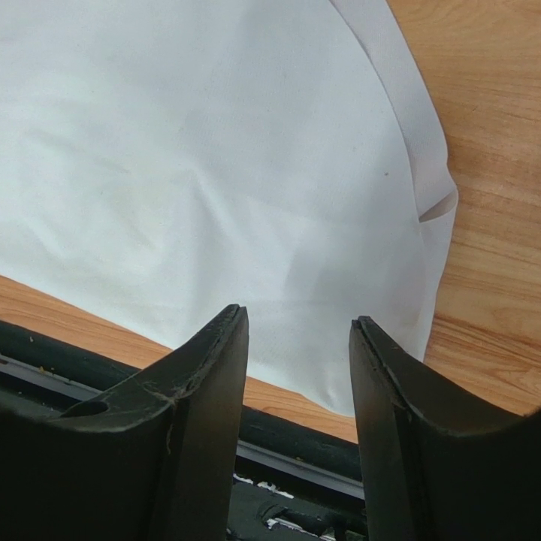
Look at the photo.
| the white cloth at (173, 152) approach depth from fingertips | 2.4 in |
| the white cloth at (173, 152) offset left or right of the jaws | Left: 1.8 in |
